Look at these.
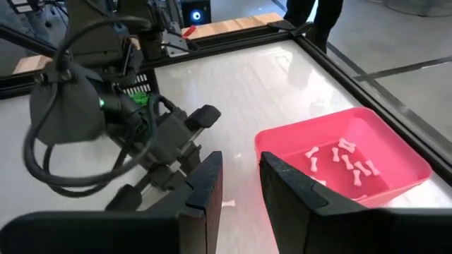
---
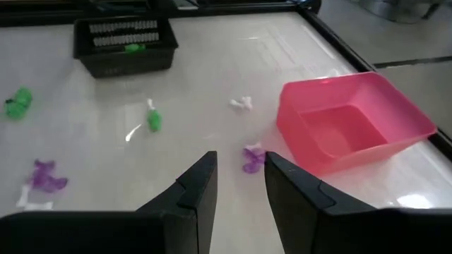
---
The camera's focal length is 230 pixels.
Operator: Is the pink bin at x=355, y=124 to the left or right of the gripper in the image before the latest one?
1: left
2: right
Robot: 2
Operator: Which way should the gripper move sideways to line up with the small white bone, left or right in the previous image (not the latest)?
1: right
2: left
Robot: 1
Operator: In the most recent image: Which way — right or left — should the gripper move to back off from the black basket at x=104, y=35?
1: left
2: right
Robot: 2
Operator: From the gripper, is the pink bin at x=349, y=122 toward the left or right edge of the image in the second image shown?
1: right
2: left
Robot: 1
